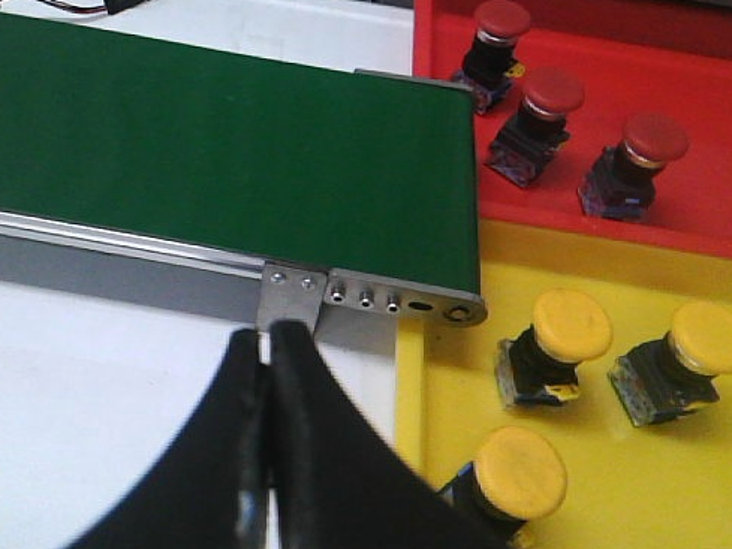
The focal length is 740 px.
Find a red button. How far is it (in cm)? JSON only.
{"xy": [500, 18], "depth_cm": 49.7}
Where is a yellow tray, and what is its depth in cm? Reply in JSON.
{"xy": [657, 491], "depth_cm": 38.1}
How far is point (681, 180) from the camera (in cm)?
51.8
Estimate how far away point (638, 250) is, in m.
0.45
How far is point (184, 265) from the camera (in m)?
0.39
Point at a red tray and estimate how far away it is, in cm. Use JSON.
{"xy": [644, 56], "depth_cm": 60.3}
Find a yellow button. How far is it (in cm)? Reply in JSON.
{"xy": [521, 471], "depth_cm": 30.7}
